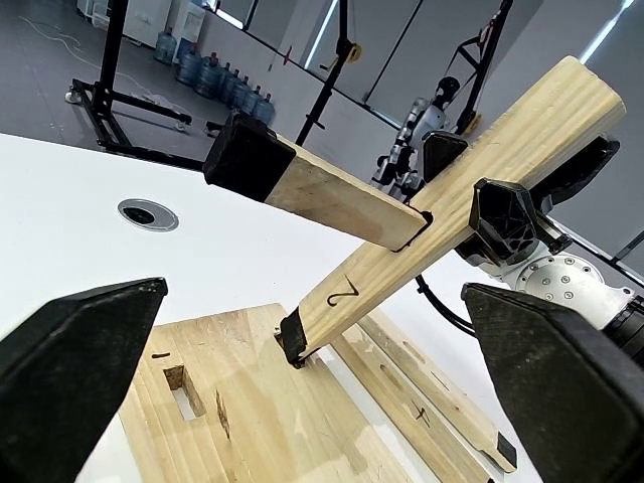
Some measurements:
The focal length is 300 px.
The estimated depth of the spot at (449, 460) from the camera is 244 millimeters.
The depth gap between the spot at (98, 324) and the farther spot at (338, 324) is 149 millimeters.
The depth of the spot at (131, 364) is 79 millimeters.
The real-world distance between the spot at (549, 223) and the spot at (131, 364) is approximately 227 millimeters.
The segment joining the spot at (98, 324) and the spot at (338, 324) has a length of 164 millimeters.
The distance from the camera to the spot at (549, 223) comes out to 190 millimeters.
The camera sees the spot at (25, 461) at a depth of 47 millimeters.
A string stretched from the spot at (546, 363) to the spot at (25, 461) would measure 94 millimeters.
